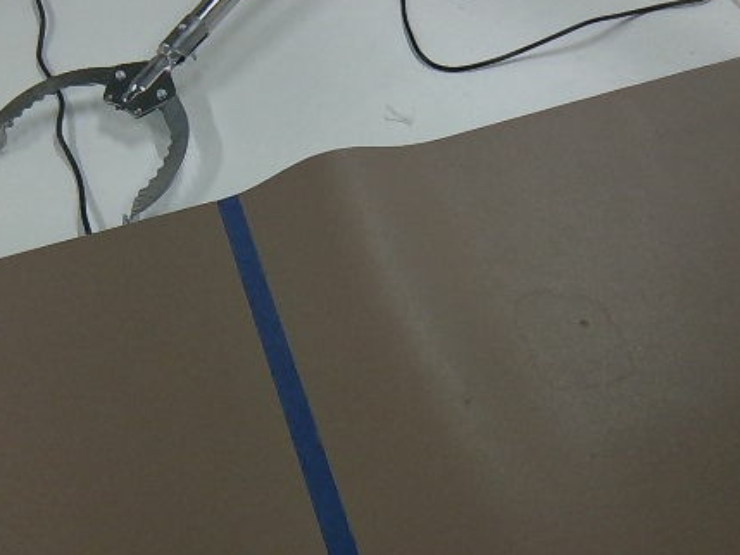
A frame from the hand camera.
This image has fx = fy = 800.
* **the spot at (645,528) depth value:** 10.9 inches
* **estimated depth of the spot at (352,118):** 21.6 inches
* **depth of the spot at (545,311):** 12.9 inches
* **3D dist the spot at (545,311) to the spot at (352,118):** 10.4 inches
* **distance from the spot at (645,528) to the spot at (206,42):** 18.4 inches
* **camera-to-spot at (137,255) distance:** 13.7 inches
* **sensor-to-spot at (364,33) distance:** 23.5 inches
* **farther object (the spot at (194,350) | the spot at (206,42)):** The spot at (206,42)
